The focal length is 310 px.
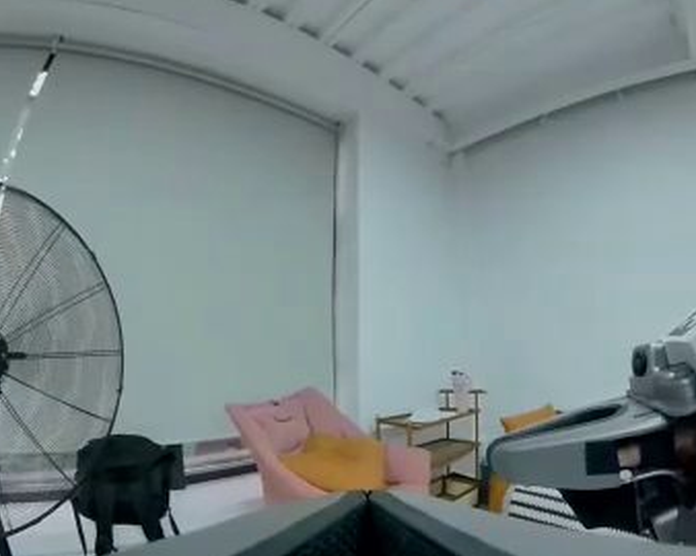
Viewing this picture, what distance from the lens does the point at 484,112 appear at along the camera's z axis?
2335 millimetres

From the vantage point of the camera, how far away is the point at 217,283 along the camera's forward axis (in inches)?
59.17

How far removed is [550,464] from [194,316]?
1.528 metres

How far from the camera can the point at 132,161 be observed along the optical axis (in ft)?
4.452

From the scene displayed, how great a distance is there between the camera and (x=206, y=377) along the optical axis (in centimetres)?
137.2

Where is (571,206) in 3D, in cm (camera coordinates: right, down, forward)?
(148.6, -53.7, 183.7)

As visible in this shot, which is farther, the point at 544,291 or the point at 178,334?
the point at 544,291

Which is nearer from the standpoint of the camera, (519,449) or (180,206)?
(519,449)

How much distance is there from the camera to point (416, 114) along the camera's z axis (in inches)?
93.02

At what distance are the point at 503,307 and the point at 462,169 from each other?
1.252m

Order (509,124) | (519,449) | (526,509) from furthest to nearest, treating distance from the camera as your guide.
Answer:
(509,124) > (526,509) > (519,449)

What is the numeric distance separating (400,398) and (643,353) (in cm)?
178.3

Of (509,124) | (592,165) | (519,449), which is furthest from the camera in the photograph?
(509,124)

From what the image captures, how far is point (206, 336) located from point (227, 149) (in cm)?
102.5

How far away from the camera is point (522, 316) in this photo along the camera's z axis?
197.0cm

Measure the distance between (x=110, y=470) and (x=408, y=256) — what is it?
1976mm

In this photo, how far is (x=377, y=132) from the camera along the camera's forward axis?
7.004 ft

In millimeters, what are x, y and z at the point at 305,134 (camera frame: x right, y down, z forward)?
(-278, -945, 2018)

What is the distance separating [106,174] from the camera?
1.272 meters

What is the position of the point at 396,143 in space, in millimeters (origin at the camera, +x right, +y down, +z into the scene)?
(341, -997, 2242)

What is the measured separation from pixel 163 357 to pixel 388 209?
155.8cm

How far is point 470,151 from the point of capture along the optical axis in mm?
2542
